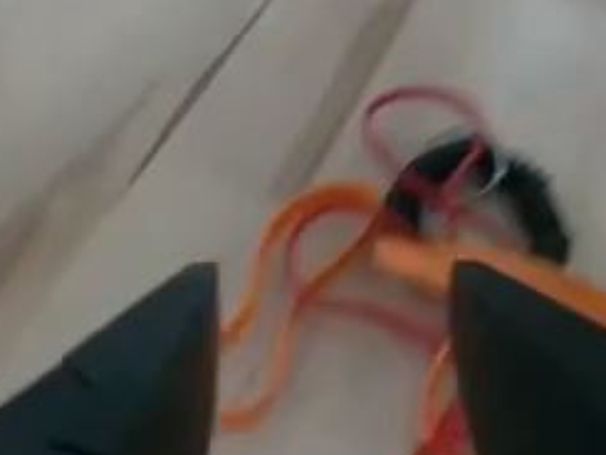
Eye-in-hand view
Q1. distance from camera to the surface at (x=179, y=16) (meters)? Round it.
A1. About 0.26 m from the camera.

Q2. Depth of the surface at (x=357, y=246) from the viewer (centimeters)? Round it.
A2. 21 cm or so.

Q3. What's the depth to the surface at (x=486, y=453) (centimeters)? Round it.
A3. Approximately 10 cm.

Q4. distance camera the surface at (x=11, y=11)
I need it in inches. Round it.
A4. Approximately 10 in.

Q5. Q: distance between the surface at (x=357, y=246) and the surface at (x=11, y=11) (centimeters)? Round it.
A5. Estimated: 14 cm.

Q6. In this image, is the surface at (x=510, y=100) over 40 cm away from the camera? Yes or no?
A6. no

